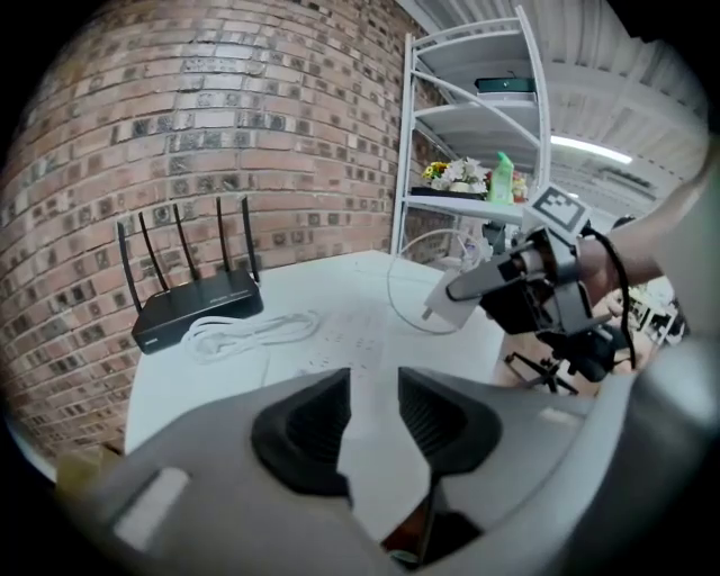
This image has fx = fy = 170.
Question: How far does the spot at x=513, y=214 lie from the point of view of this shot? [mm] Tell me briefly.
Answer: About 421 mm from the camera.

Question: From where the camera stands, is the spot at x=365, y=186 or the charger seen at x=449, y=304 closer? Tell me briefly.
Answer: The charger seen at x=449, y=304.

Question: i need the depth for the spot at x=250, y=325
[mm] Tell me briefly.
Answer: Estimated at 214 mm.

Question: How far away from the viewer does the spot at x=246, y=263 sit? [mm] Tell me briefly.
Answer: The depth is 446 mm.

Question: Which of the two, the spot at x=294, y=336 or the spot at x=461, y=176, is further from the camera? Tell me briefly.
Answer: The spot at x=461, y=176 is further away.

Question: What's the length of the vector from the charger seen at x=449, y=304 to the spot at x=294, y=336? [mm] Tell me briefly.
Answer: It's about 218 mm.

Question: What is the depth value of the spot at x=219, y=207? [mm] Tell me briefly.
Answer: It's 304 mm away.

